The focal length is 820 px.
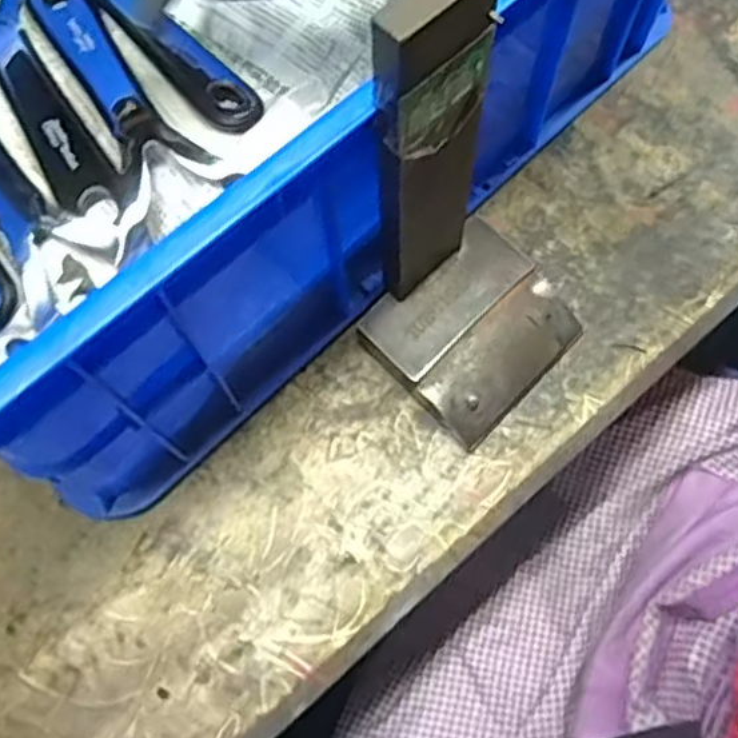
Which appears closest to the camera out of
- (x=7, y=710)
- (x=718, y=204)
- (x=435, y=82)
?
(x=435, y=82)

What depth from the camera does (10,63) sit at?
0.475 meters

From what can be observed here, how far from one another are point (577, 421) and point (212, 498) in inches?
8.02

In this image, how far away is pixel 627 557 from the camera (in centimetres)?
60.5

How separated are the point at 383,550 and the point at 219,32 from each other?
12.53 inches

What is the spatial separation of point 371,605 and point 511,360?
144mm

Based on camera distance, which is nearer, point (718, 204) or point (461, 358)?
point (461, 358)

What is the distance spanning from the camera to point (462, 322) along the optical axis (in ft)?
1.478

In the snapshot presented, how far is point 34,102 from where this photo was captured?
465mm

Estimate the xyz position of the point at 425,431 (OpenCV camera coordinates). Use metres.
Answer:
(0.033, 0.032, 0.475)

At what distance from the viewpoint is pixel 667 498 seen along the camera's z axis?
0.594 m

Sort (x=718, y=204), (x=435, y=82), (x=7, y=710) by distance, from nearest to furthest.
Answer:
(x=435, y=82)
(x=7, y=710)
(x=718, y=204)

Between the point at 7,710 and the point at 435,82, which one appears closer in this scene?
the point at 435,82

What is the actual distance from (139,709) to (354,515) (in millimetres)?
131

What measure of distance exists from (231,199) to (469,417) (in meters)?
0.214

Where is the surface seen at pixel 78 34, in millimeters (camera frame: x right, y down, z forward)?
(-171, -198, 473)

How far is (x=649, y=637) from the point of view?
0.491 m

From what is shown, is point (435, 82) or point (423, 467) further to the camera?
point (423, 467)

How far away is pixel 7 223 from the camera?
444mm

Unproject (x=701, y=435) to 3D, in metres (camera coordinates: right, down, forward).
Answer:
(0.240, 0.046, 0.592)

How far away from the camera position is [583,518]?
0.633 metres

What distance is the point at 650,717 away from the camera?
0.482 metres

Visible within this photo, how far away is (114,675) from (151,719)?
2.8cm
